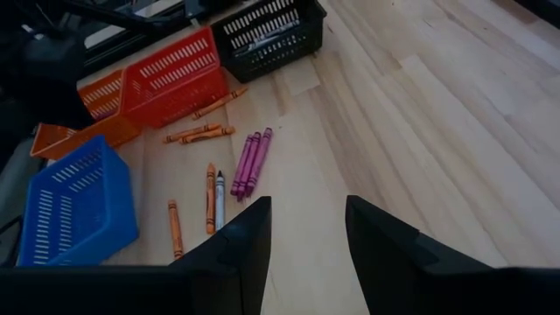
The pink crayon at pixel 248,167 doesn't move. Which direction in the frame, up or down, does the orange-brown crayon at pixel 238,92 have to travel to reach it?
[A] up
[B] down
B
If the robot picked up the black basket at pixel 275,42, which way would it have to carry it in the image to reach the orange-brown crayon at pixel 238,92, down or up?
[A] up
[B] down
B
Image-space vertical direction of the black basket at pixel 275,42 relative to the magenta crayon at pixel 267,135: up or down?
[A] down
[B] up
B
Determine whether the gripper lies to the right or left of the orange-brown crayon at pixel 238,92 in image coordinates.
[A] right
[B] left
A
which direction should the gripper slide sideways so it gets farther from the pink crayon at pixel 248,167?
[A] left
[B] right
B
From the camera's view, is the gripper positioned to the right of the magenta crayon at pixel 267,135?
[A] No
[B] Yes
B
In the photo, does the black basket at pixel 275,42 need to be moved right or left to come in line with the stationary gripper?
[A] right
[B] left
A
